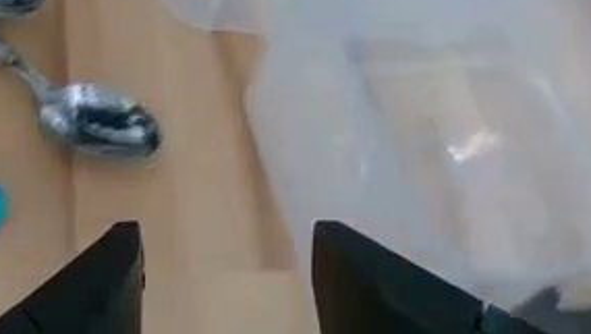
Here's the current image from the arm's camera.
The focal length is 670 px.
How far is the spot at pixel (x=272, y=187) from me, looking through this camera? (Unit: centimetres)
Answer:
28.2 cm
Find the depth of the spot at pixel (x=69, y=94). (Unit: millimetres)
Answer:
252 mm
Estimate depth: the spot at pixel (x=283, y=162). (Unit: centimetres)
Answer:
28.9 cm
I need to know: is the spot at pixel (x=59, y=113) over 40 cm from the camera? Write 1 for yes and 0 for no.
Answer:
0
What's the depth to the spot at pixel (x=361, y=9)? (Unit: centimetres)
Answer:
35.8 cm
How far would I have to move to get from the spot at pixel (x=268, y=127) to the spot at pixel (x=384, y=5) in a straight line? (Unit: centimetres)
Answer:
11.5 cm
